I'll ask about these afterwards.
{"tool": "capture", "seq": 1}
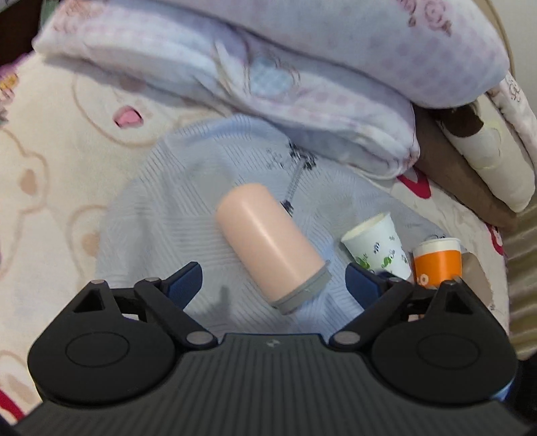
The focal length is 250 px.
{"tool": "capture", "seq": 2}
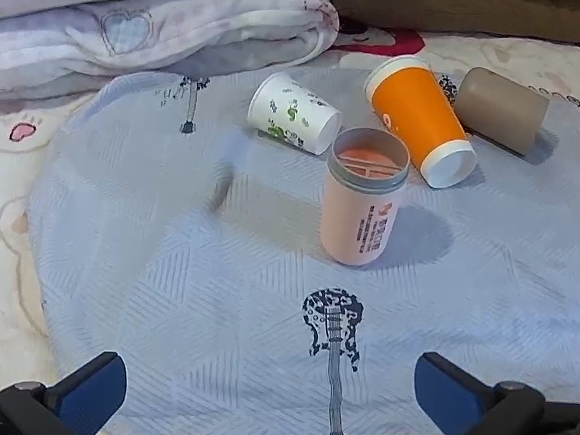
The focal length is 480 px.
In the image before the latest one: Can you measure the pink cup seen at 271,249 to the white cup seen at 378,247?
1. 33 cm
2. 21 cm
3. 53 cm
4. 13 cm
4
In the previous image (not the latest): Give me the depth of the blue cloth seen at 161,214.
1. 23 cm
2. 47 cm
1
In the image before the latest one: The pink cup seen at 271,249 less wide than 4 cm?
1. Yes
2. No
2
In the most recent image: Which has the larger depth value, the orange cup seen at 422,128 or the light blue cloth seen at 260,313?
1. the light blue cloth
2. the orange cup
2
